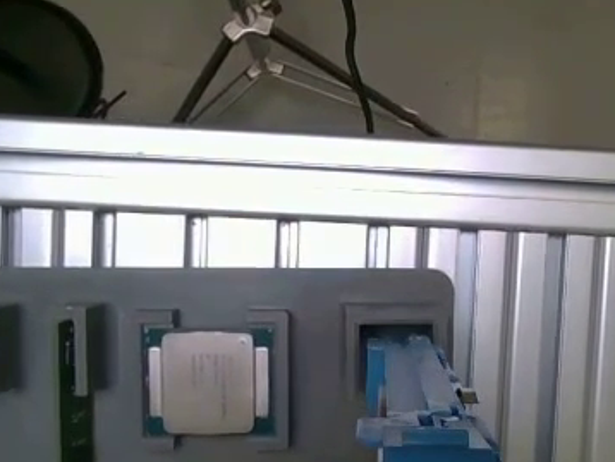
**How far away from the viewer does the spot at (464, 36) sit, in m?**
1.141 m

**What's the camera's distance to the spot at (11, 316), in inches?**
11.2 in

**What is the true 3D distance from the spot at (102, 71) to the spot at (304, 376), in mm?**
940 mm

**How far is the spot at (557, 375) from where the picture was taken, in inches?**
11.8 in

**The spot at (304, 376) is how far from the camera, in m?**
0.284 m

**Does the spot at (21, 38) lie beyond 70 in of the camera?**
no

